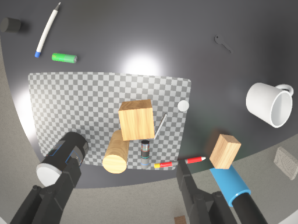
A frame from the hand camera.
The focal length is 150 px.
(1) Tell me the distance between the spot at (56, 67) and the pen @ (175, 162).
Solution: About 323 mm.
(2) How much is the distance from the can @ (62, 157) to the battery @ (145, 154)?
Solution: About 162 mm.
(3) Which one is deeper in the image, the spot at (107, 115) or the block @ (136, 119)?
Solution: The spot at (107, 115).
